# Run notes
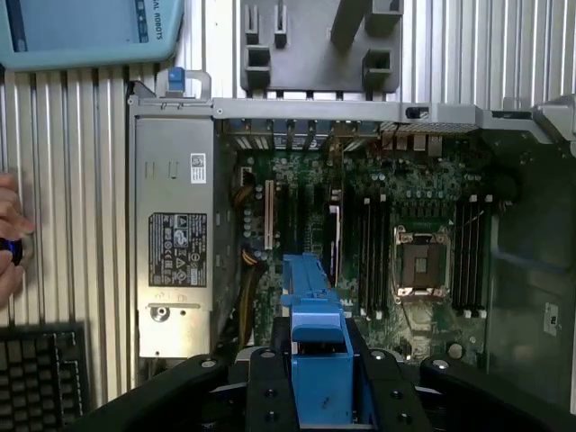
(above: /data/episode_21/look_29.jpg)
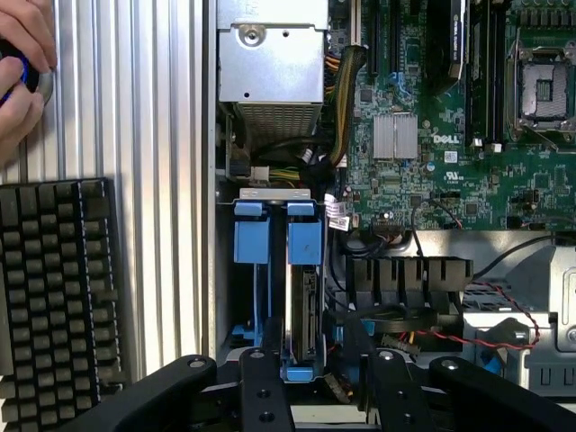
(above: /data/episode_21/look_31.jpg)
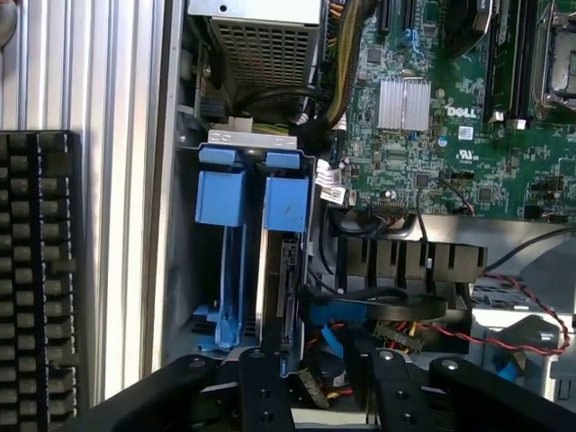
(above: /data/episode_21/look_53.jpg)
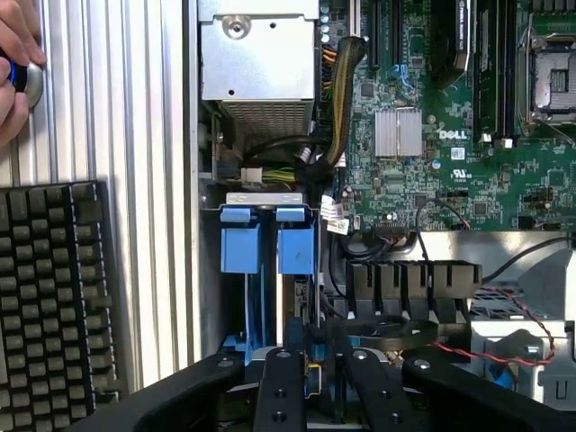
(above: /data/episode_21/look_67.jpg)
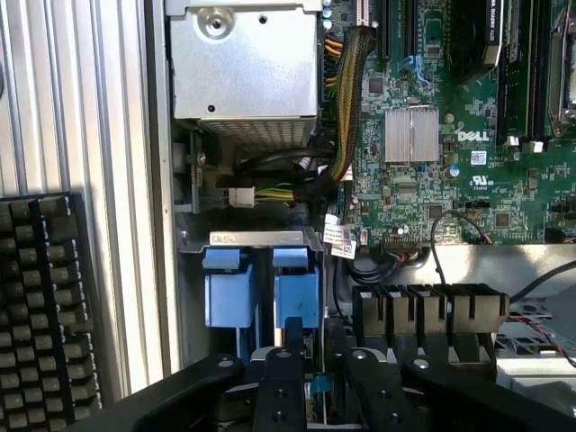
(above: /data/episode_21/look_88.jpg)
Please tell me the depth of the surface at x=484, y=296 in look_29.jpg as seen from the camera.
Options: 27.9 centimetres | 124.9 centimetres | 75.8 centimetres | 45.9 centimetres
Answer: 45.9 centimetres
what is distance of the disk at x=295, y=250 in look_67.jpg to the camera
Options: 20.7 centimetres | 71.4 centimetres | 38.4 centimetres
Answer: 20.7 centimetres
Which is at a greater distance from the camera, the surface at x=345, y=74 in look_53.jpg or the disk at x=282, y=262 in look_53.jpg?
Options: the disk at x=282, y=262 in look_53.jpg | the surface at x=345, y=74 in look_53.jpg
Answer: the surface at x=345, y=74 in look_53.jpg
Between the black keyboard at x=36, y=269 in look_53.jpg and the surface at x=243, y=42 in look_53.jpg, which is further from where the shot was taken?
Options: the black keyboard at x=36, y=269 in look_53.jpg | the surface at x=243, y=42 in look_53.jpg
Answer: the black keyboard at x=36, y=269 in look_53.jpg
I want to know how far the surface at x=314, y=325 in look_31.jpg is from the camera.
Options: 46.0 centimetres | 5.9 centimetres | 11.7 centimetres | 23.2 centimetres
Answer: 23.2 centimetres
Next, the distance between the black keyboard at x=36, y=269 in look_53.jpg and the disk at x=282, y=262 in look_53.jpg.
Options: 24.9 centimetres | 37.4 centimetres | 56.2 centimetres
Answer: 24.9 centimetres
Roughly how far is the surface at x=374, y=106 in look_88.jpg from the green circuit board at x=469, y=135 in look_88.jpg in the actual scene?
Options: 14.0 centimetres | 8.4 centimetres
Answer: 8.4 centimetres
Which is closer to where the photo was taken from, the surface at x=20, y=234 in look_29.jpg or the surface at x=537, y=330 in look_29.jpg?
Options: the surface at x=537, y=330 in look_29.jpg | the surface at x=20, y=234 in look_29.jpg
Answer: the surface at x=537, y=330 in look_29.jpg
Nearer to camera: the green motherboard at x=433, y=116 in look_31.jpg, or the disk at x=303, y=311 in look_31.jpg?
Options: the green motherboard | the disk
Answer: the disk
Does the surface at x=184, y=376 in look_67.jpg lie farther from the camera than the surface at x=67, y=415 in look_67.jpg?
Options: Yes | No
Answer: No
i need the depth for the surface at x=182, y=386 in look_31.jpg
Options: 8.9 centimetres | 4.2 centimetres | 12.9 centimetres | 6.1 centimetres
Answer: 8.9 centimetres
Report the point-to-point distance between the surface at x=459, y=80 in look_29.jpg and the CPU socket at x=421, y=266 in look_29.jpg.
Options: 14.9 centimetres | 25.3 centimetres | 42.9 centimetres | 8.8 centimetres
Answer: 25.3 centimetres
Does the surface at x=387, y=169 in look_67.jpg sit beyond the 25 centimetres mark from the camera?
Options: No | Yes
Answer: Yes
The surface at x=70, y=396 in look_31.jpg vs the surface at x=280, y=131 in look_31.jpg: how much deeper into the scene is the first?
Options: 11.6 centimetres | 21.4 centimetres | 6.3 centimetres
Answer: 6.3 centimetres
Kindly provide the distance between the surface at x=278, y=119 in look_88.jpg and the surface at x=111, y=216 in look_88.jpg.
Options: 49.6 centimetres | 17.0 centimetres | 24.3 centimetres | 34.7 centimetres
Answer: 24.3 centimetres
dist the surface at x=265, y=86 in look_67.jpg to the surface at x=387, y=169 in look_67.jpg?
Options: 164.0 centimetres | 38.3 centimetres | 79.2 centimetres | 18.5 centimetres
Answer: 18.5 centimetres
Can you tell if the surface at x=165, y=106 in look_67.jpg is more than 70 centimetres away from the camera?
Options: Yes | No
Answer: No
